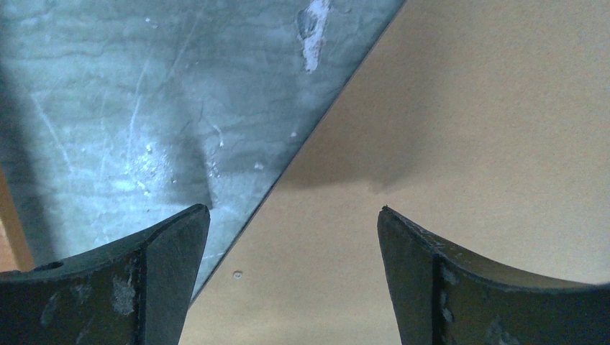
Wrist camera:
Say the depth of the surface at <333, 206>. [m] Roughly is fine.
approximately 0.17 metres
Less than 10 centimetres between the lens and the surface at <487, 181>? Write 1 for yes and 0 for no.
0
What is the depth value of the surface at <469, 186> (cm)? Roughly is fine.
approximately 17 centimetres
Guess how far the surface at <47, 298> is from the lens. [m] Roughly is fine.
approximately 0.06 metres
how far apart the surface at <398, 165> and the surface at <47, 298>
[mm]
approximately 143 millimetres
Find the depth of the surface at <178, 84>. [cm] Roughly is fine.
approximately 12 centimetres
